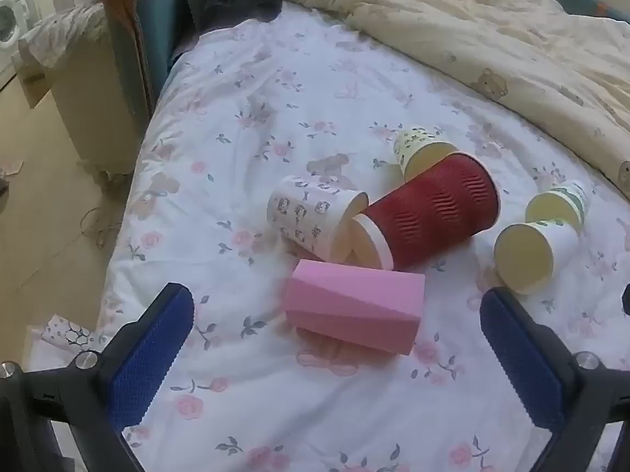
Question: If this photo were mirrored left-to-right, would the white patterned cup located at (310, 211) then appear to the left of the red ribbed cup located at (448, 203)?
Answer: No.

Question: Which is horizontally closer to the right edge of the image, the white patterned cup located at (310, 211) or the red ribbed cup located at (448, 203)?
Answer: The red ribbed cup.

